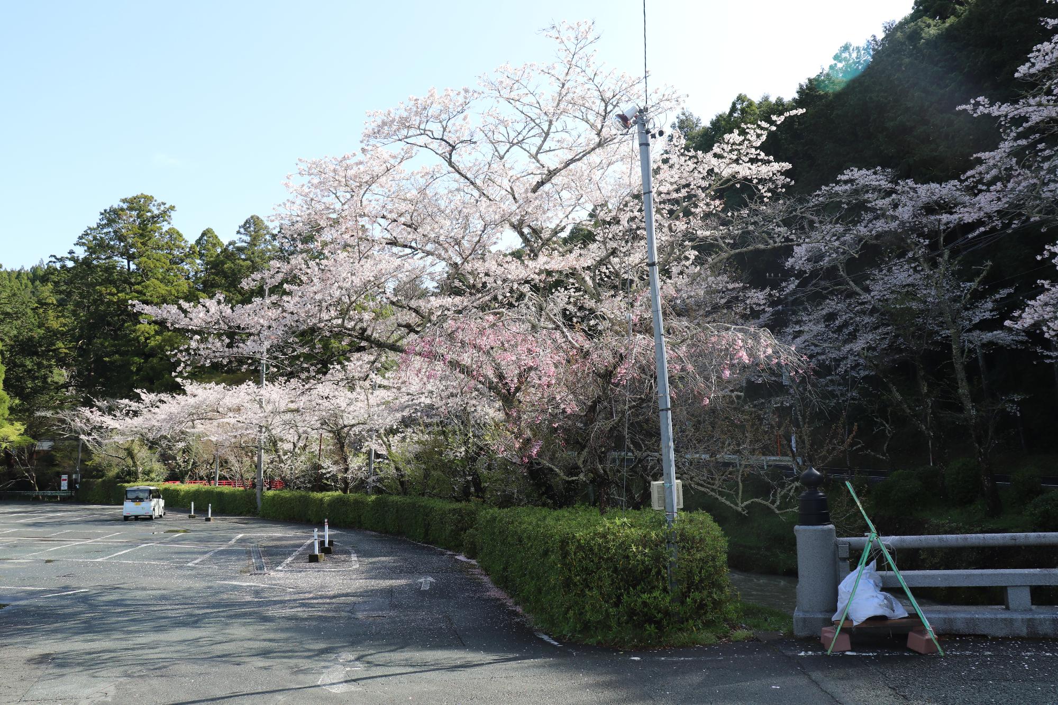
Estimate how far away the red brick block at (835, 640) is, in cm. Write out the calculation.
Opposite edges: (820, 639), (851, 639)
Physical span ≈ 31.1 cm
Span in pixels = 851 - 820 = 31 px
Focal length ≈ 740 px
Distance from the camera = focal length * physical span / span in pixels = 740 * 31.1 / 31 = 742.4 cm
